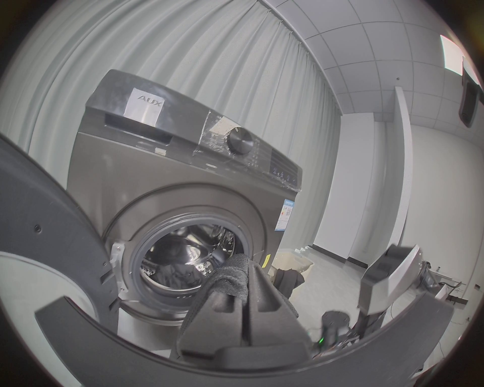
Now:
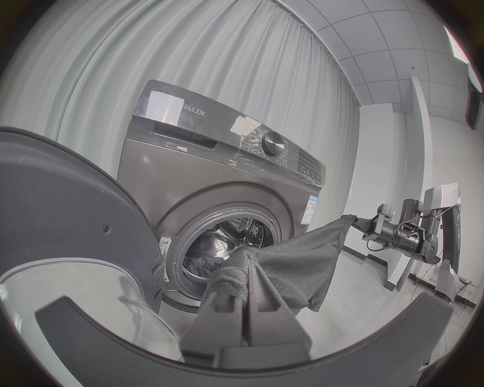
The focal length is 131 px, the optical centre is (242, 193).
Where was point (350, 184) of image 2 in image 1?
[329, 190]
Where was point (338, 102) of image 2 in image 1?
[319, 110]
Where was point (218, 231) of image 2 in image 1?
[188, 237]
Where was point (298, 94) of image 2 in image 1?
[280, 99]
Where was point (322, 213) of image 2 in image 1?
[299, 220]
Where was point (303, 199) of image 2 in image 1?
[277, 203]
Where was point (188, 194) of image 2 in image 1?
[139, 195]
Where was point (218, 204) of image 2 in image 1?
[176, 208]
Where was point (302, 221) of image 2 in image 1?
[277, 228]
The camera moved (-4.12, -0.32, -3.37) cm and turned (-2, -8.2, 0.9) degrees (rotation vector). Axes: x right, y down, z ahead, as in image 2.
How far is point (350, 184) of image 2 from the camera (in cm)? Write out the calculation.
Same point in image 1: (329, 190)
Lens distortion: too large to triangulate
Estimated depth ≈ 197.8 cm
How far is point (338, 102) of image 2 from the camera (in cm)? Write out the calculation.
Same point in image 1: (319, 110)
Lens distortion: too large to triangulate
Estimated depth ≈ 137.9 cm
